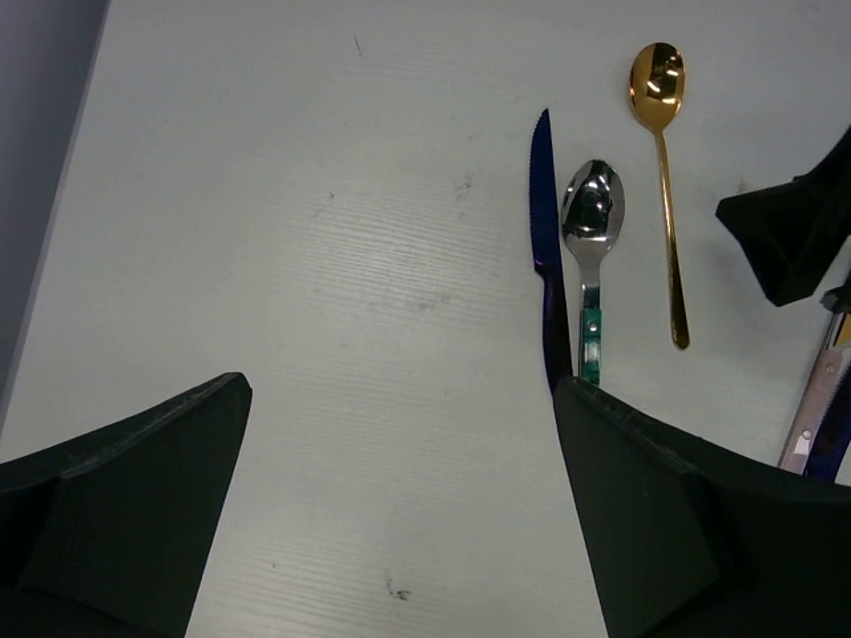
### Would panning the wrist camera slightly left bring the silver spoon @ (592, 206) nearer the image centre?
no

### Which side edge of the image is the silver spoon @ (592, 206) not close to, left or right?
left

